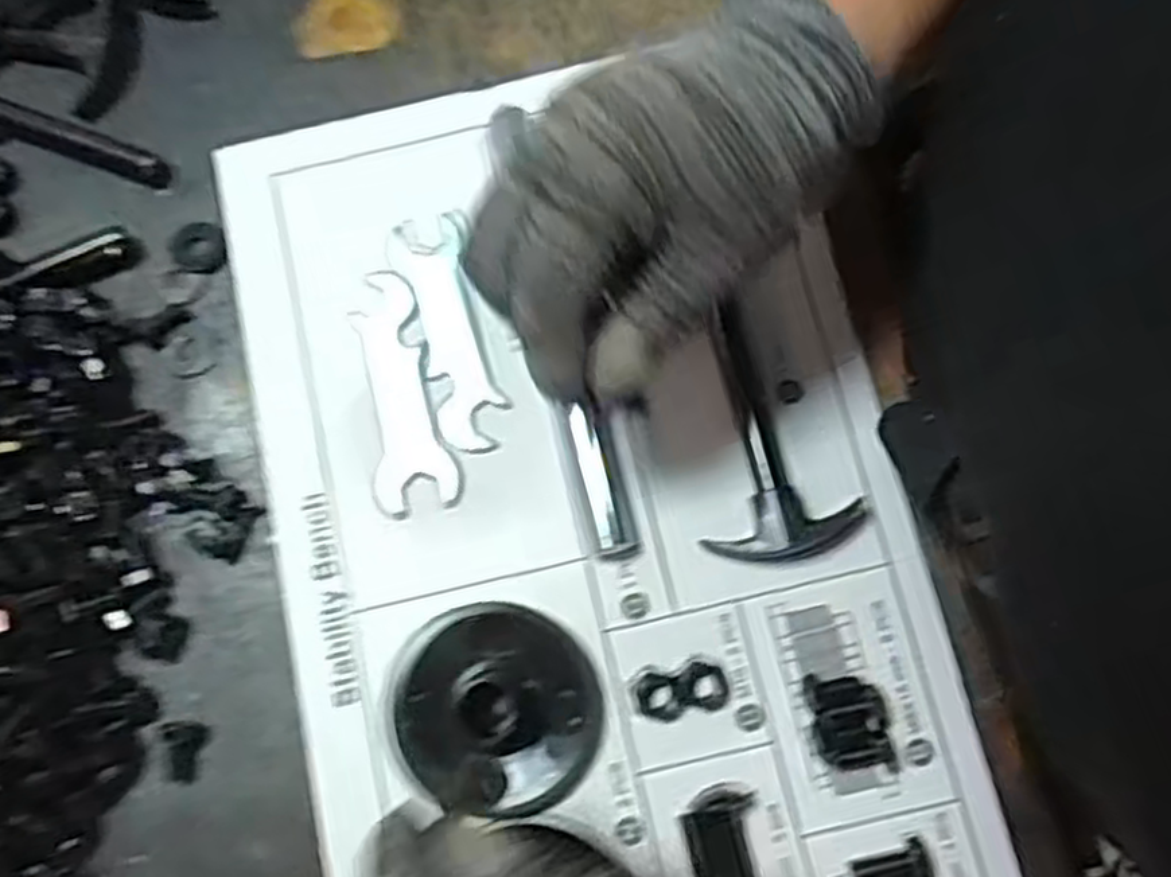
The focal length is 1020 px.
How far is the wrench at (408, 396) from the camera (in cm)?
38.5
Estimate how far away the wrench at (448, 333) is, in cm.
39.0
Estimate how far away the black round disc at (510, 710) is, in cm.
35.4
